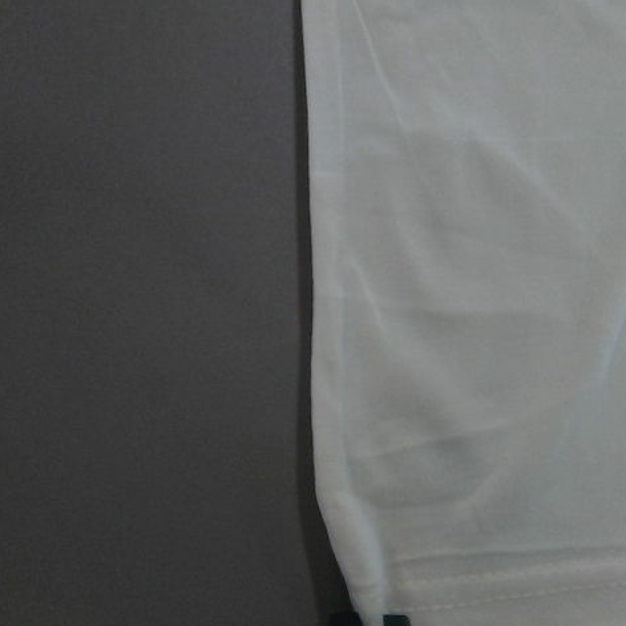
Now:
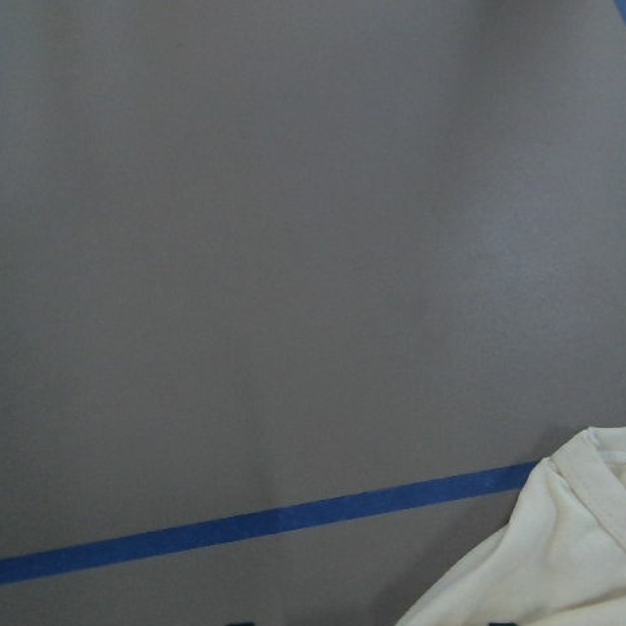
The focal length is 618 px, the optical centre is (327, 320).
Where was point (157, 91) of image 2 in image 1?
out of view
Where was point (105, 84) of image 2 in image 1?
out of view
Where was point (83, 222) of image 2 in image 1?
out of view
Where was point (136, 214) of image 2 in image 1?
out of view
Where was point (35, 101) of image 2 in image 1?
out of view
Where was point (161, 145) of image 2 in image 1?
out of view
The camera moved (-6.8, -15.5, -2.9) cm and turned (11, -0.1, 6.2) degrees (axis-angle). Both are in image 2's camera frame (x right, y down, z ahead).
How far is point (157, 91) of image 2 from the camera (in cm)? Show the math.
Same point in image 1: out of view, so can't triangulate
Estimated depth ≈ 30.5 cm
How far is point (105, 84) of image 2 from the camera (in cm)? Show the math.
Same point in image 1: out of view, so can't triangulate
Estimated depth ≈ 30.2 cm
